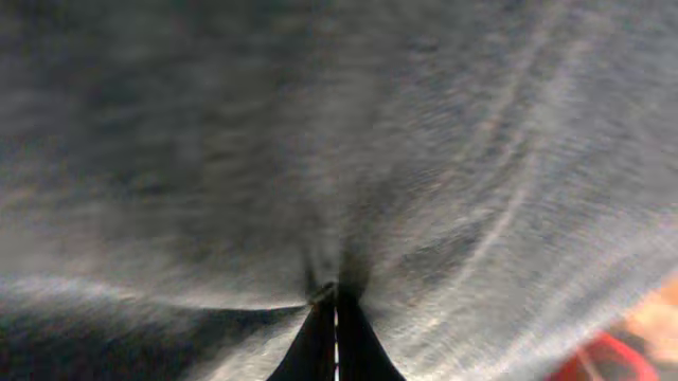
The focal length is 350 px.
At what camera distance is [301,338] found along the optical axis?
7.0cm

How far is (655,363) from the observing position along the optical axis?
21.9 cm

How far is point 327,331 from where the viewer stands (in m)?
0.07

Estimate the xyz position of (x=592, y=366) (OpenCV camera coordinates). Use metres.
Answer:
(0.170, 0.118, 0.229)

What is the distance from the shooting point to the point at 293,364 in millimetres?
60

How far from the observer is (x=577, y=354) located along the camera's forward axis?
23.7cm

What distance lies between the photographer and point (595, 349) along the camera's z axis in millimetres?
234

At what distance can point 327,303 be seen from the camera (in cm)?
8.8

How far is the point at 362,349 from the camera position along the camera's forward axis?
64mm

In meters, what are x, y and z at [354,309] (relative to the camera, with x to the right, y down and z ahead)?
(0.003, 0.028, 0.082)

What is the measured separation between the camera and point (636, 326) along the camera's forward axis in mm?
233
